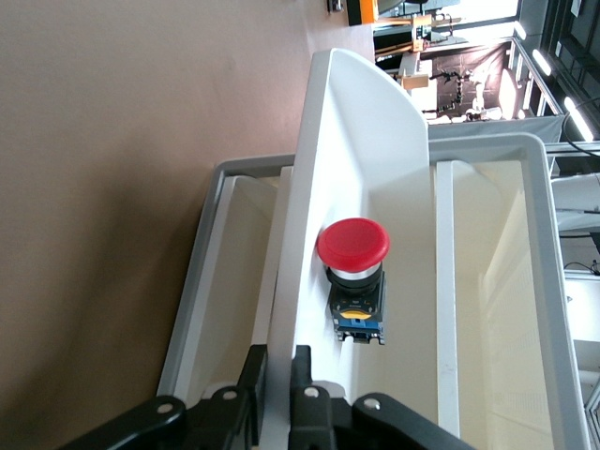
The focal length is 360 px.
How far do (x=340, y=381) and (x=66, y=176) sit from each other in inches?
8.40

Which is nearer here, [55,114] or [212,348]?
[55,114]

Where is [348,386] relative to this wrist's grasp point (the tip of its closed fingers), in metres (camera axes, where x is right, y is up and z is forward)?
(0.041, -0.045, 0.083)

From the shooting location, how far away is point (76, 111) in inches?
8.91

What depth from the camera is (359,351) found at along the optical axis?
27.1cm

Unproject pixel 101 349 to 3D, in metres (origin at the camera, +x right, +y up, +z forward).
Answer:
(-0.137, -0.082, 0.245)

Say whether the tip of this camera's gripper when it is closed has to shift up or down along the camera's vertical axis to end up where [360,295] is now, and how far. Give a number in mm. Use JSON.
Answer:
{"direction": "up", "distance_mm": 25}

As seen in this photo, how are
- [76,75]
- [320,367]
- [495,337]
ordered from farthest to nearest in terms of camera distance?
[495,337], [76,75], [320,367]

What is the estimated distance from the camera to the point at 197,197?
342mm

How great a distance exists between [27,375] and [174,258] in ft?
0.437

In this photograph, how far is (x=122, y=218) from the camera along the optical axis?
10.26 inches

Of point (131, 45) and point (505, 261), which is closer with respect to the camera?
point (131, 45)

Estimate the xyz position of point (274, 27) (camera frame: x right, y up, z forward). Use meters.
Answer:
(-0.040, 0.279, 0.500)

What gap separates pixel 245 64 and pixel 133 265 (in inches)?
10.82

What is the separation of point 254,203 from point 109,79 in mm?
170

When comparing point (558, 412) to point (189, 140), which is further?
point (189, 140)

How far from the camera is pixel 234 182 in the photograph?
352mm

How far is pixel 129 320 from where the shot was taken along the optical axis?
26.8cm

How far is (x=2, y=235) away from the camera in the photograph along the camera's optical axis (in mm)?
188

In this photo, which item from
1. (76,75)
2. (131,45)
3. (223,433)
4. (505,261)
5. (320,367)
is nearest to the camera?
(223,433)

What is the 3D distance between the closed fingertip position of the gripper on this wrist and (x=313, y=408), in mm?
58

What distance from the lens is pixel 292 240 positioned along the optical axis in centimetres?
16.2

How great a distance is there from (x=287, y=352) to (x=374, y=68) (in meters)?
0.173

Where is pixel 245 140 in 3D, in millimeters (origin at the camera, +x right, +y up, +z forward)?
(-67, 104, 424)

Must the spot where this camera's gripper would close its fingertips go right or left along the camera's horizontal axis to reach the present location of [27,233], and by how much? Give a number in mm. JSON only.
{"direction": "left", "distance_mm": 142}

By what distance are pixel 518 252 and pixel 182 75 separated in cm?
34.5

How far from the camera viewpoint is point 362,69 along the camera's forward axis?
218 millimetres
